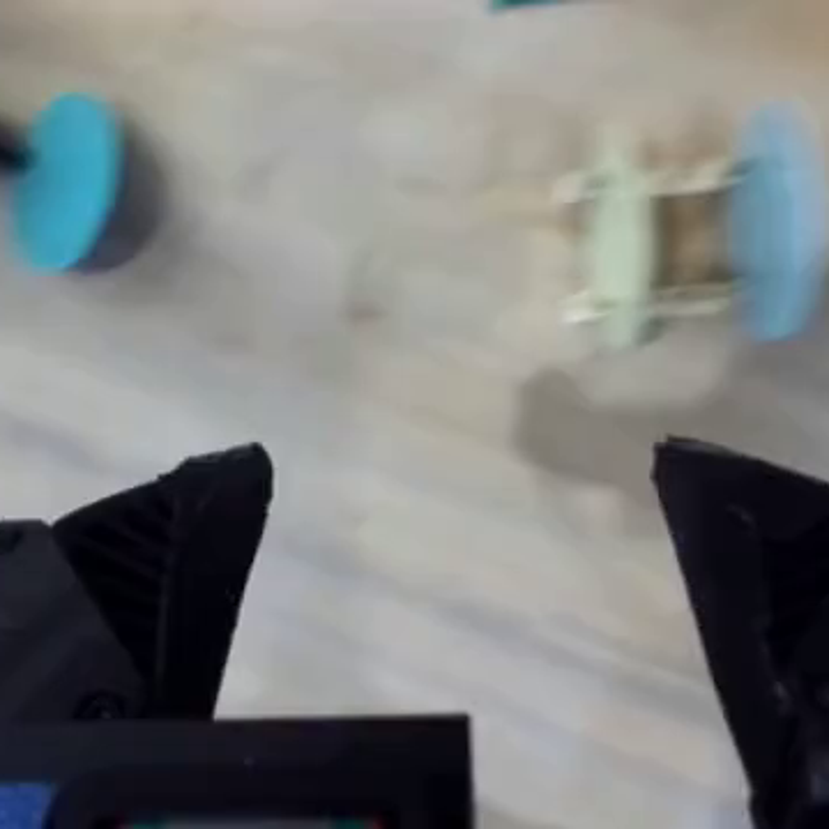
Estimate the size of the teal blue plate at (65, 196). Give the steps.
Physical span ≈ 11.2 cm
Opposite edges: (47, 270), (92, 98)
Apparent span = √((92 − 47)² + (270 − 98)²) = 178 px
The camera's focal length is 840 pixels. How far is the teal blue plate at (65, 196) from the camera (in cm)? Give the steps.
Depth = focal length × physical span / apparent span = 840 × 11.2 / 178 = 52.9 cm
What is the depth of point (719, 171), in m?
0.46
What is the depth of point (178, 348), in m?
0.54
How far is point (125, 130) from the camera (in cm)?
53.4
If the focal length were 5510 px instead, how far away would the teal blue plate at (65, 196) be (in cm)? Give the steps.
Depth = focal length × physical span / apparent span = 5510 × 11.2 / 178 = 346.7 cm
